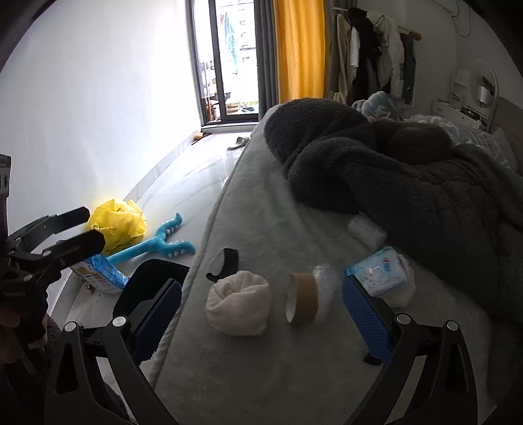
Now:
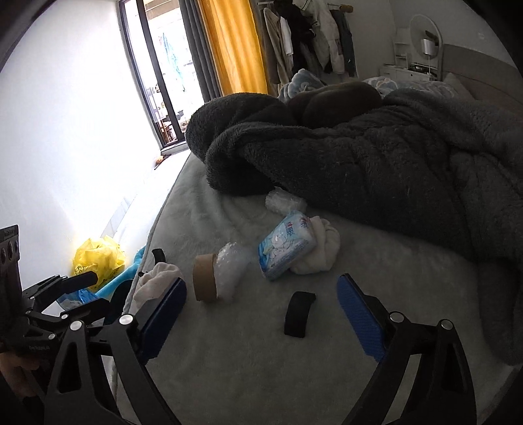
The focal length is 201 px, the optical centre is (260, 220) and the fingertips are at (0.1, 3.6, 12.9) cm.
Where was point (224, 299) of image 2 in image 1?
[314, 323]
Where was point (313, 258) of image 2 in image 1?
[399, 296]
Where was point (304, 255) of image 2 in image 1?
[395, 292]
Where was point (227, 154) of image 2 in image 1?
[325, 165]
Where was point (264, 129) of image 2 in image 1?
[370, 154]
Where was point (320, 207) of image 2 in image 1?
[397, 243]
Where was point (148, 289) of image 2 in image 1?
[234, 304]
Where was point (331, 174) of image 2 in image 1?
[418, 218]
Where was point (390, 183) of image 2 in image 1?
[458, 240]
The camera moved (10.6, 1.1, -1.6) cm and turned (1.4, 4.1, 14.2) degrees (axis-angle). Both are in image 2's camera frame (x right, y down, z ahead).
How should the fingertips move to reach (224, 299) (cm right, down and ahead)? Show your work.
Same point in image 1: (314, 323)
Lens distortion: too large to triangulate
Depth by eye ≈ 20.5 cm
Right of the camera ≈ -4.0 cm
Down from the camera ≈ 8.7 cm
From the fingertips = (right, down, depth) − fingertips = (-4.0, 8.7, 20.5) − (0.1, 3.6, 12.9) = (-4.1, 5.1, 7.6) cm
Would the fingertips close on that exact spot? no
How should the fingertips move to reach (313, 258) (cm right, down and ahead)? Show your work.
Same point in image 1: (399, 296)
Lens distortion: too large to triangulate
Depth by eye ≈ 19.9 cm
Right of the camera ≈ 5.5 cm
Down from the camera ≈ 4.0 cm
From the fingertips = (right, down, depth) − fingertips = (5.5, 4.0, 19.9) − (0.1, 3.6, 12.9) = (5.4, 0.4, 7.0) cm
Would the fingertips close on that exact spot? no
